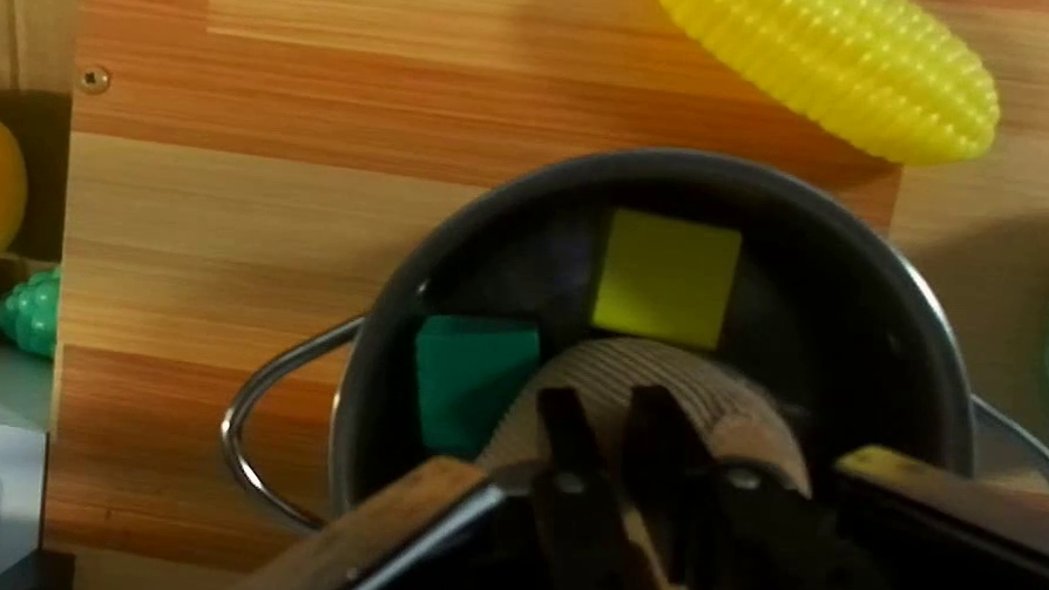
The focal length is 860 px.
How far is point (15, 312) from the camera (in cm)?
34.3
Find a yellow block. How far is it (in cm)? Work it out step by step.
Location: (669, 257)
Opposite edges: (603, 266), (731, 292)
Size in pixels = √((731 − 603)² + (292 − 266)²) = 131 px
Actual size ≈ 2.9 cm
Depth = focal length × actual size ÷ size in pixels = 860 × 2.9 ÷ 131 = 19.0 cm
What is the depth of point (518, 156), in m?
0.243
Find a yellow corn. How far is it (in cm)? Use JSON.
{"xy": [778, 1], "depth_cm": 19.2}
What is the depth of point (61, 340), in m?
0.261
